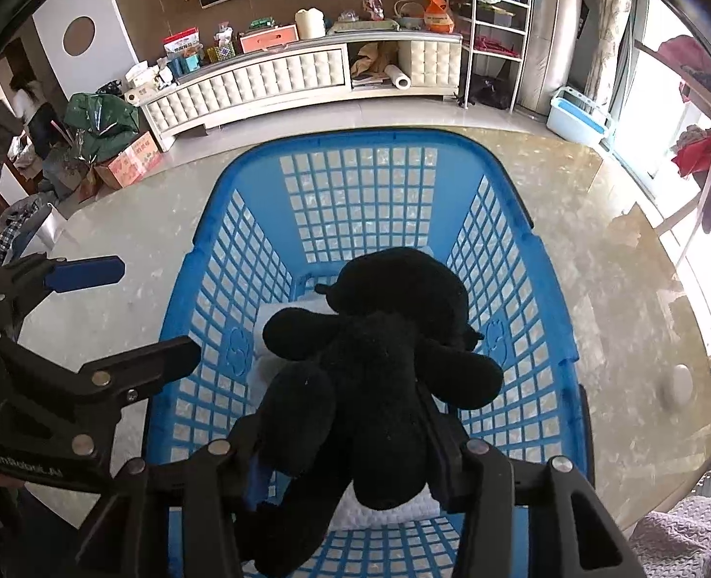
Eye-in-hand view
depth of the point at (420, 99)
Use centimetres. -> 138.5
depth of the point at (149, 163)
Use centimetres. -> 127.4
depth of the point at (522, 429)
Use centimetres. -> 12.7
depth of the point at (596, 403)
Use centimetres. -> 20.8
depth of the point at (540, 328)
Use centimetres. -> 13.5
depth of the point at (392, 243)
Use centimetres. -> 28.4
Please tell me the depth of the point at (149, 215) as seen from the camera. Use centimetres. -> 39.9
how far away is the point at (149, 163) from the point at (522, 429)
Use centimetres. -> 186.7
